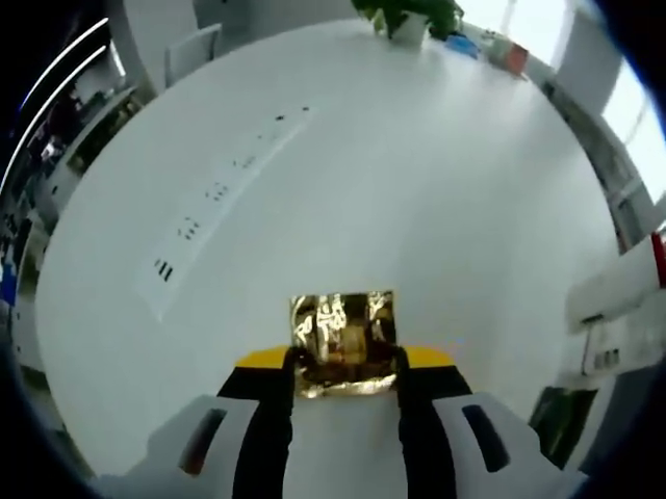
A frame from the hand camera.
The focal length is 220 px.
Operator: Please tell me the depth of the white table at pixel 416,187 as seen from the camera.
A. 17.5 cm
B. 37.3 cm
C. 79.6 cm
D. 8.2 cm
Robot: A.
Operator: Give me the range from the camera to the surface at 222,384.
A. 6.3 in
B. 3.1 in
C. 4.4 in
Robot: C.
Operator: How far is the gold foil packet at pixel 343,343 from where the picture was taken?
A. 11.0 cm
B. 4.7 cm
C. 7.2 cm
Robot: A.
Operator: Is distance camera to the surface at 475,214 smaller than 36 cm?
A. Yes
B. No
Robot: A.
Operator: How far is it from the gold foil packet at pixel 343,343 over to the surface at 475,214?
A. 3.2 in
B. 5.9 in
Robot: B.
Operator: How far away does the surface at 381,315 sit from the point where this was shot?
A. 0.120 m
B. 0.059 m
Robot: A.
